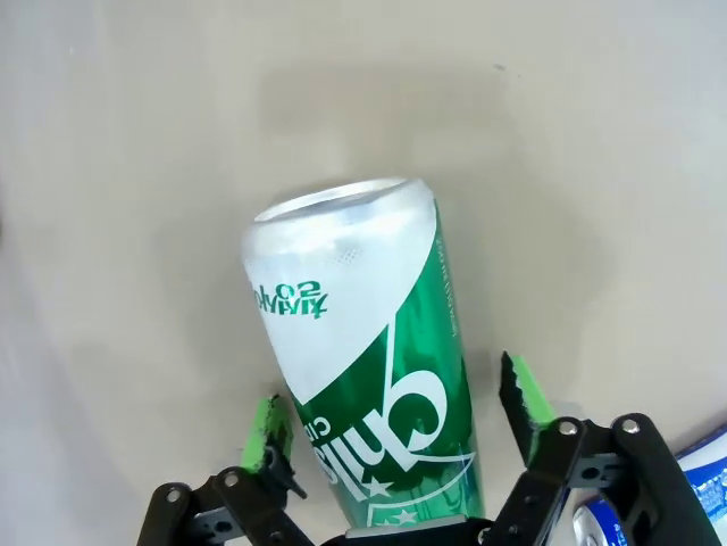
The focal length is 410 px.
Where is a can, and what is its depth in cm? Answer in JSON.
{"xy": [347, 267], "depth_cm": 8.4}
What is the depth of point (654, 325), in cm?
14.8
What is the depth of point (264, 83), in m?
0.115
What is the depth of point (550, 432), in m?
0.092
